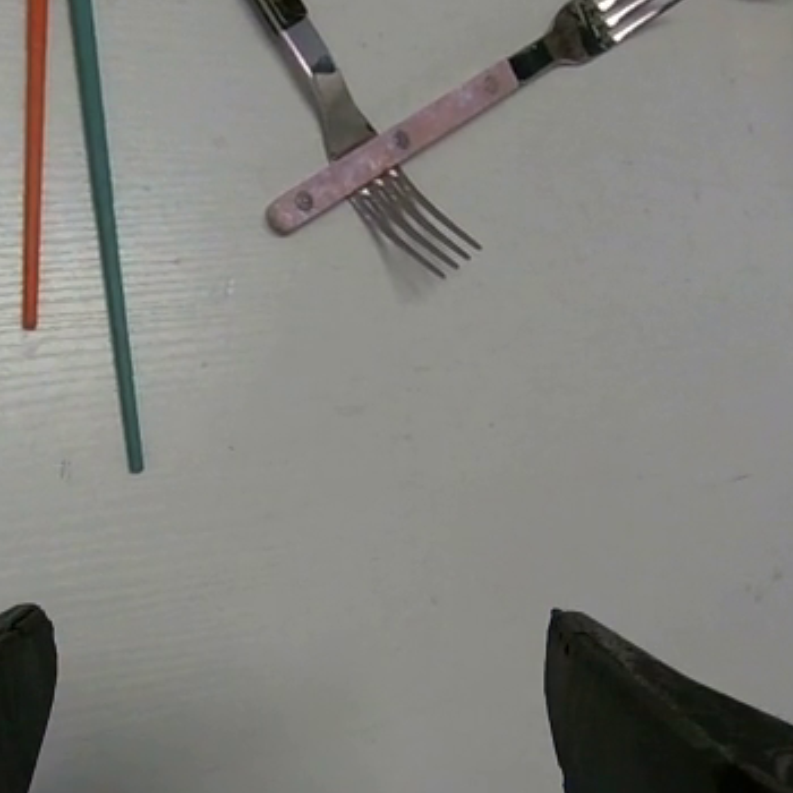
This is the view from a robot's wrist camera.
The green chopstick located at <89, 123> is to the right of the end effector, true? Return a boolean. false
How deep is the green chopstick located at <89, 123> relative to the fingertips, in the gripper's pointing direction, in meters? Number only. 0.192
